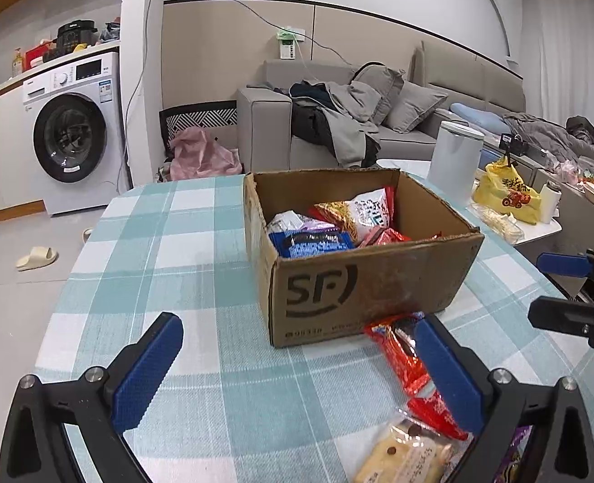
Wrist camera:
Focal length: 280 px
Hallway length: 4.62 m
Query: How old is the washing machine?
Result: I can't tell from the photo.
Query: Distance of the cardboard box at (x=365, y=295) from the lens? Use a full sentence.
Result: Seen from the camera, the cardboard box at (x=365, y=295) lies at a depth of 27.1 cm.
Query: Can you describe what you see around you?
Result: I see a living area with an open carton of packaged snacks on a blue and white checkered surface, and more packets lying in front of it. Behind it are a grey sofa with cushions and clothes on it, and a front-loading washing machine to the left. Dark gripper parts with blue pads show at the edges of my view.
Query: Identify the one closer to the camera: the point at (x=198, y=268) or the surface at (x=377, y=142). Use a full sentence.
Result: Comparing how far the point at (x=198, y=268) and the surface at (x=377, y=142) are from the camera, the nearer is the point at (x=198, y=268).
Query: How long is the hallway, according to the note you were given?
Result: The hallway is 4.62 m long.
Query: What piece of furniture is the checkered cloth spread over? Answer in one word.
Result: Table
Query: How far into the scene is the surface at (x=61, y=282), counting from the camera? Use a full sentence.
Result: The camera sees the surface at (x=61, y=282) at a depth of 104.0 cm.
